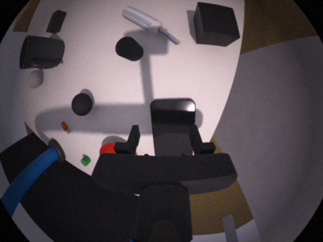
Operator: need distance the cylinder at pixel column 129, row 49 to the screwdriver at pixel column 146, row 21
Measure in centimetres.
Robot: Best guess: 5.4 cm.
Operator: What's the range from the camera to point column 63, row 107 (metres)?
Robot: That's 0.202 m.
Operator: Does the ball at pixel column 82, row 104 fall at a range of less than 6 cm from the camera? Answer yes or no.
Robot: No
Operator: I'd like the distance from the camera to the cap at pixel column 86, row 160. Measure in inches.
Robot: Around 8.9 in.
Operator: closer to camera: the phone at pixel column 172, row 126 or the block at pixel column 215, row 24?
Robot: That's the block.
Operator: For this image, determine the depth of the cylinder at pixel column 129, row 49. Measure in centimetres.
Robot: Somewhere near 11.4 cm.
